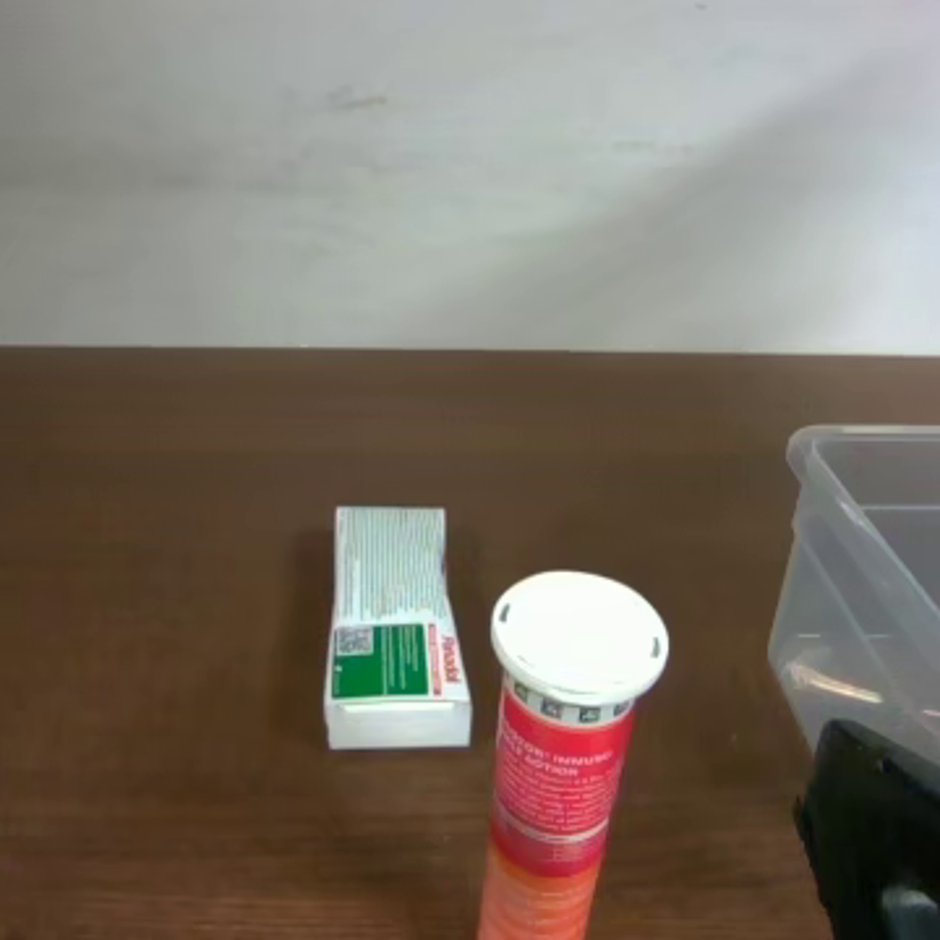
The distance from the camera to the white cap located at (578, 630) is 16.3 centimeters.
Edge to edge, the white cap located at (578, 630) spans 3.3 centimeters.
